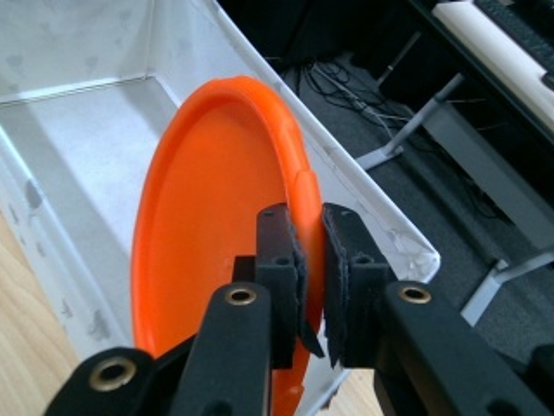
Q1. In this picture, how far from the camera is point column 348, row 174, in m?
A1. 0.398

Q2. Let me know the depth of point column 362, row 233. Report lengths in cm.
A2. 9.1

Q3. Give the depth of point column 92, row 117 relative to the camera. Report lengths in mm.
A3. 507

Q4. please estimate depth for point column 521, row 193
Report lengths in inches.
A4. 58.9

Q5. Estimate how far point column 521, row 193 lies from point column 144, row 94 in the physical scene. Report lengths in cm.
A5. 150.5

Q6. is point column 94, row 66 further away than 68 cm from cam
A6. no

